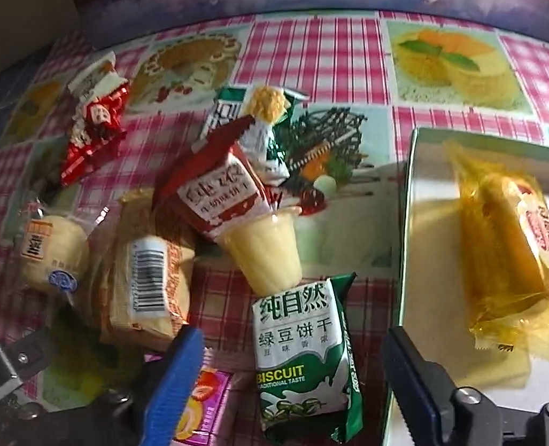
> Depth of the surface at (362, 255) from the viewer?
roughly 177 mm
> Please tell me the depth of the surface at (485, 268) as seen from the camera.
roughly 122 mm
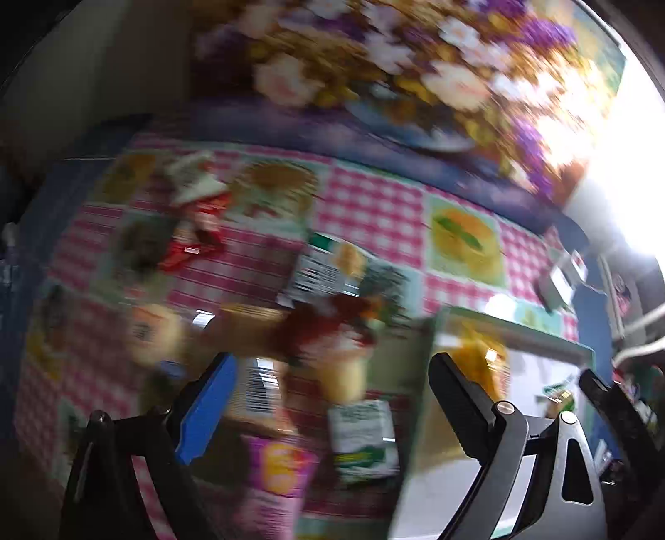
> Depth of the surface at (283, 333) from the viewer?
roughly 157 mm
> Please tell me the depth of the surface at (257, 471) as seen from the camera.
roughly 136 mm
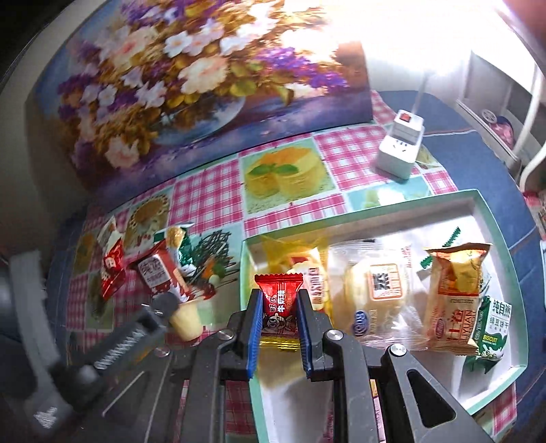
> Depth of the surface at (252, 336) from the viewer?
roughly 78 mm
> Please tell me the depth of the surface at (123, 180) as seen from the camera.
roughly 324 mm
